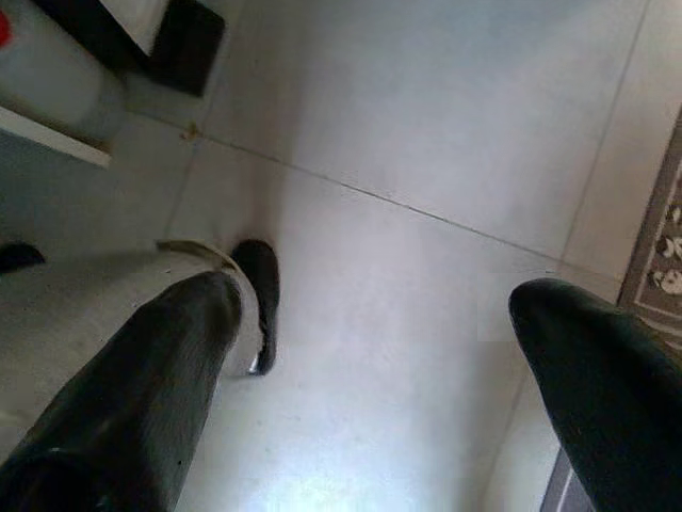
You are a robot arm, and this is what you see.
Question: how much deeper in the frame is the surface at [463, 315] than the surface at [226, 342]
(in mm) Return JSON.
Answer: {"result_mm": 543}

Question: Find the distance between the surface at [224, 79] and the camera. (in mm) Return JSON.
Answer: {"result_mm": 604}

Question: Which object has the greater depth, the surface at [220, 290] or the surface at [664, 178]? Return JSON.
Answer: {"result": "surface at [664, 178]"}

Question: Give me the depth of the surface at [314, 474]. (in mm) Return JSON.
Answer: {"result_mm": 633}

Question: Let me know the depth of the surface at [356, 388]. (in mm) Return JSON.
Answer: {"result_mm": 633}

